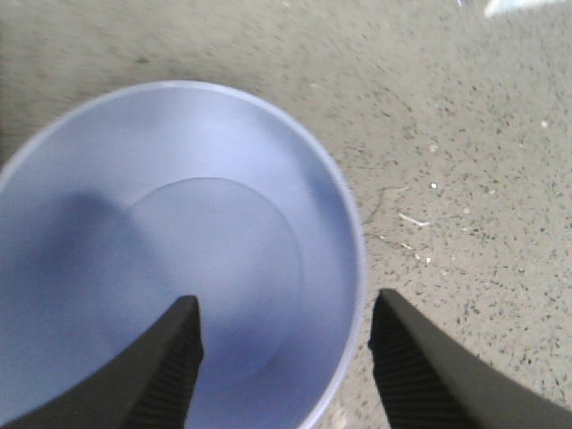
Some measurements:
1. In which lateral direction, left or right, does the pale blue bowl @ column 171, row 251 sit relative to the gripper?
Left.
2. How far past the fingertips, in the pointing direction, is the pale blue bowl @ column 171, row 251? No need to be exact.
11 cm.
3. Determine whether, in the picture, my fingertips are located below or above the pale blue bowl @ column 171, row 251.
Below.
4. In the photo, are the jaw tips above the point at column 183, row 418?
Yes.
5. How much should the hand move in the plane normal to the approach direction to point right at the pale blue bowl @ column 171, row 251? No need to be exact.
Left: 6 cm, down: 3 cm.
